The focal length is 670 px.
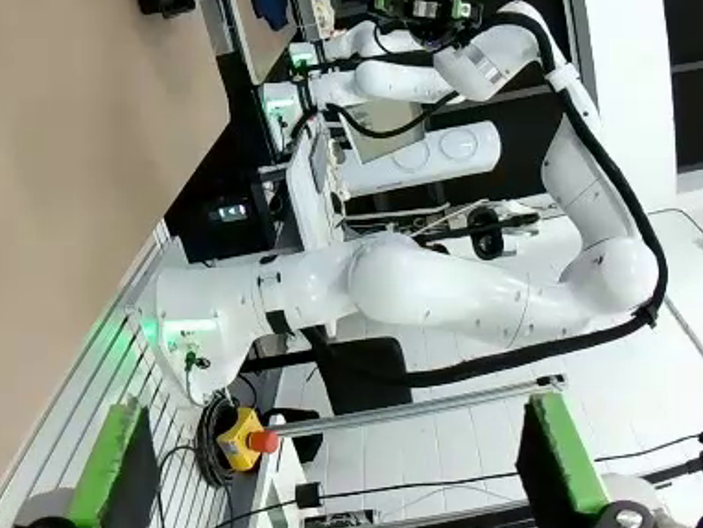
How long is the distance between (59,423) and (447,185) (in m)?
4.815

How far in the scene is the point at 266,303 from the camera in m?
0.921

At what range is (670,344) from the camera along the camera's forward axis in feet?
11.400

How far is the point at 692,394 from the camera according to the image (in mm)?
3079

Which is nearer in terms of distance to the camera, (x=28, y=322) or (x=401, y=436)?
(x=28, y=322)

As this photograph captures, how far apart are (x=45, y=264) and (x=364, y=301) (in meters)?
0.488

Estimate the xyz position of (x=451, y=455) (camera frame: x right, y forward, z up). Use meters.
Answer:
(0.507, 3.293, -0.975)

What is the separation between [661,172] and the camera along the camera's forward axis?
15.724ft

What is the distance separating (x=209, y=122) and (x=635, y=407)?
2.944m

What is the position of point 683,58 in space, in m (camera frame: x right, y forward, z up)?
(2.580, 4.562, 1.559)

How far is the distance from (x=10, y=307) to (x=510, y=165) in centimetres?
502.9

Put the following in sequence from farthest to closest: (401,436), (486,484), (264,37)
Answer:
1. (401,436)
2. (486,484)
3. (264,37)

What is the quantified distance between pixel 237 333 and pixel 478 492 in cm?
242.8

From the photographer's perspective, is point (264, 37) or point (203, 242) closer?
point (264, 37)

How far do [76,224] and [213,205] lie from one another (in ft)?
7.209

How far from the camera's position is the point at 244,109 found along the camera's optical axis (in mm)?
1828

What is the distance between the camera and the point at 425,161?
14.462 ft

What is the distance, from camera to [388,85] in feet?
6.335

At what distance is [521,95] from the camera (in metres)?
4.816

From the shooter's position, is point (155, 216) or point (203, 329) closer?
point (155, 216)

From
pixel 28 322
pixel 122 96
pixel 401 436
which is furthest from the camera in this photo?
pixel 401 436

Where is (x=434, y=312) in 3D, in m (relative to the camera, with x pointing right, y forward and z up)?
(0.108, 0.862, -0.064)

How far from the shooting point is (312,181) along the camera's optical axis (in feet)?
7.581
